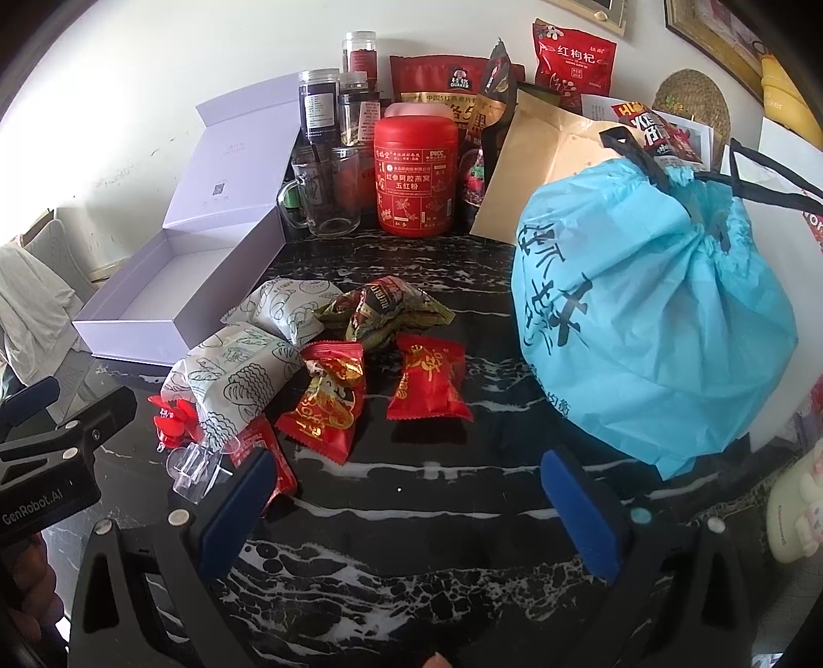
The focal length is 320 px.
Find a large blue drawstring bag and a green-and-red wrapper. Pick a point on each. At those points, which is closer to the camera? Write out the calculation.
Large blue drawstring bag: at (643, 318), depth ≈ 12.0 cm
Green-and-red wrapper: at (385, 308), depth ≈ 22.1 cm
Depths: 12.0 < 22.1
Closer: large blue drawstring bag
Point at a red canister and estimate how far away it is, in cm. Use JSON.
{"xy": [415, 181], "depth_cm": 32.2}
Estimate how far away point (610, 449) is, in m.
0.188
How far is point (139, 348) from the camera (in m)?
0.227
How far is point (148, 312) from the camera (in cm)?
29.9
